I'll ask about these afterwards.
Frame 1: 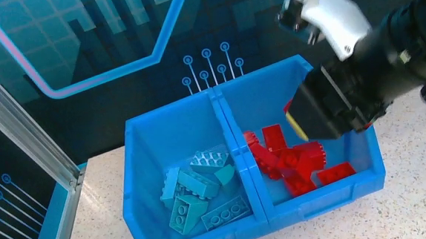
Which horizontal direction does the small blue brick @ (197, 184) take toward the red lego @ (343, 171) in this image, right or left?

Right

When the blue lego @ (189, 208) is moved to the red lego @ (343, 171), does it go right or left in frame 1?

Right

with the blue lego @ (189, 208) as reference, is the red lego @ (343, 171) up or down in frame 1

Up

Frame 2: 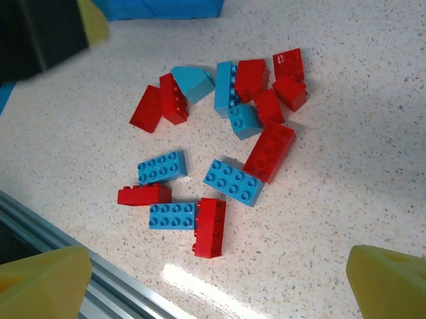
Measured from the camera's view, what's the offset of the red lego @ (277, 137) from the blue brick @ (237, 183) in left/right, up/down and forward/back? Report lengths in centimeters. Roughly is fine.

Right by 4 centimetres, up by 5 centimetres and back by 1 centimetre

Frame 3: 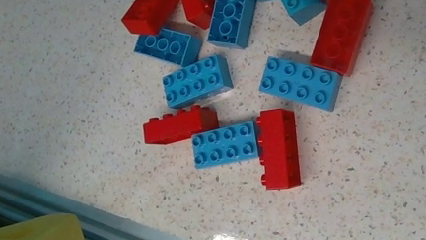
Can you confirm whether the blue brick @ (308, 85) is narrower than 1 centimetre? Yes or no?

No

